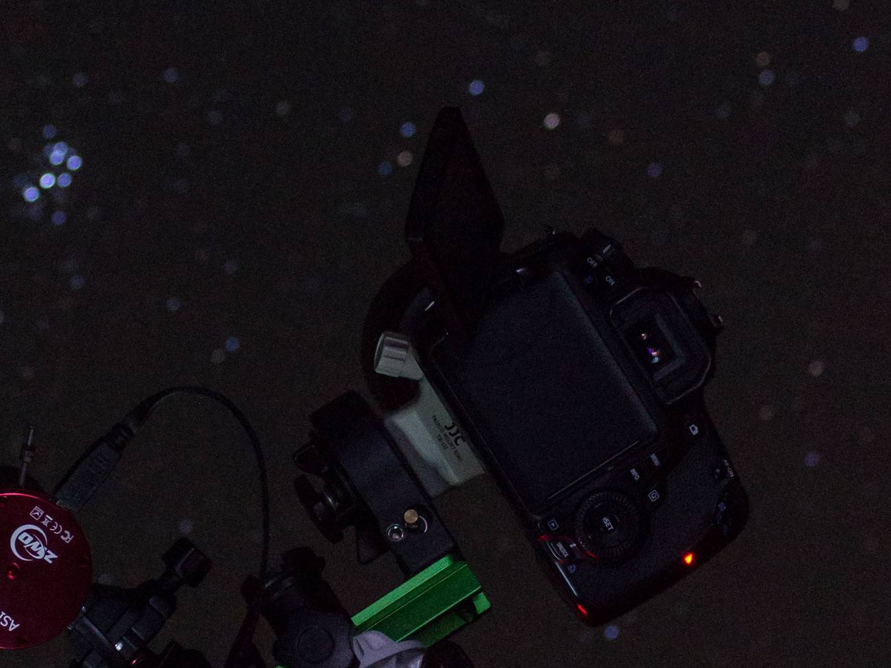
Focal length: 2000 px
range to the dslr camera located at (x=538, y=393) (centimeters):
69.8
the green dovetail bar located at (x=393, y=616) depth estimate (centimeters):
72.4
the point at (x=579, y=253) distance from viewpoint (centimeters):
70.6
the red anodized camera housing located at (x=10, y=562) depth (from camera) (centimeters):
68.5
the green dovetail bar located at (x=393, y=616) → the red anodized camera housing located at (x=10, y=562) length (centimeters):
14.1
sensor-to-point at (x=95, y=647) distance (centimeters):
71.1
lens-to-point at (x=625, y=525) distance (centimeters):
69.3
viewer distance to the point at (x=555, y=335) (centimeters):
69.8
